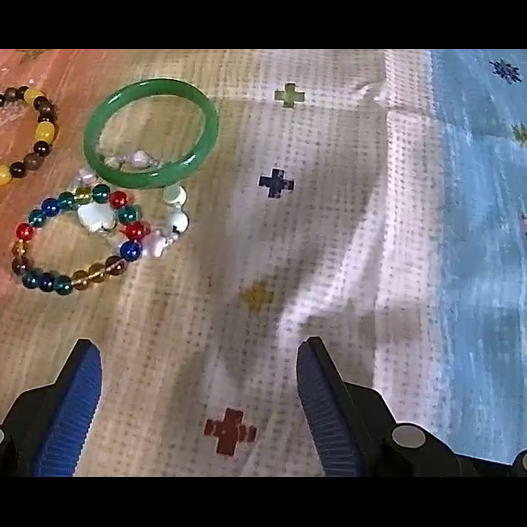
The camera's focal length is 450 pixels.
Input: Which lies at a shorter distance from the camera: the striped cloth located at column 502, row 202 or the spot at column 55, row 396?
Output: spot at column 55, row 396
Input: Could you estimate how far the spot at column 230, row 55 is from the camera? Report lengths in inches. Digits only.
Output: 9.9
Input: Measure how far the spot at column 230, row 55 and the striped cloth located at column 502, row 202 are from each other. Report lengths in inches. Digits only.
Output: 6.9
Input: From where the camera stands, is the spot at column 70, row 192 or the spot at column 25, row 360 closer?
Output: spot at column 25, row 360
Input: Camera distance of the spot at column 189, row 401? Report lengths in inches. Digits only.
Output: 7.0
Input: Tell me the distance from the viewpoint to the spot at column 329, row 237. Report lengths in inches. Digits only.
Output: 8.0
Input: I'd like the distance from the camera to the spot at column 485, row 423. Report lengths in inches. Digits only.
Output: 6.6
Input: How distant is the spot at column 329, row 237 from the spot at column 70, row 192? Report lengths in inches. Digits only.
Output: 5.2
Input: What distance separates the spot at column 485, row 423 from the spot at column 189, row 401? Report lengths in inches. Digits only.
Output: 5.0
